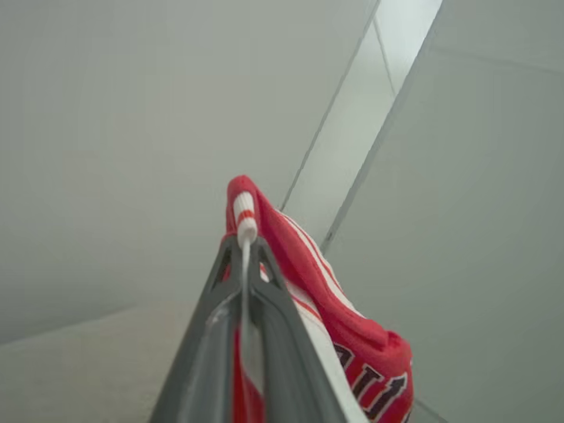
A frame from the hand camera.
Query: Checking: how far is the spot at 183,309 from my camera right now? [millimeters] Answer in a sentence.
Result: It's roughly 484 millimetres from the lens.
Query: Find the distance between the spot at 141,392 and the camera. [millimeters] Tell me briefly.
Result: Maybe 289 millimetres.
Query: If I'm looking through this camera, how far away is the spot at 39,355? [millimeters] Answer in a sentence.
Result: It's 267 millimetres away.
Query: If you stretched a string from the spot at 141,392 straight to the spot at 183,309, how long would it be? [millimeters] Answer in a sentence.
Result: They're about 198 millimetres apart.
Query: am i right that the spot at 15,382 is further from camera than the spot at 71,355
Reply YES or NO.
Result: NO
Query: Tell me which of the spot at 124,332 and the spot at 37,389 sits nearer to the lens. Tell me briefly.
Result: Closer: the spot at 37,389
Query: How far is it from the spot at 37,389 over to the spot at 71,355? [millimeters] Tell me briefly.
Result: About 55 millimetres apart.
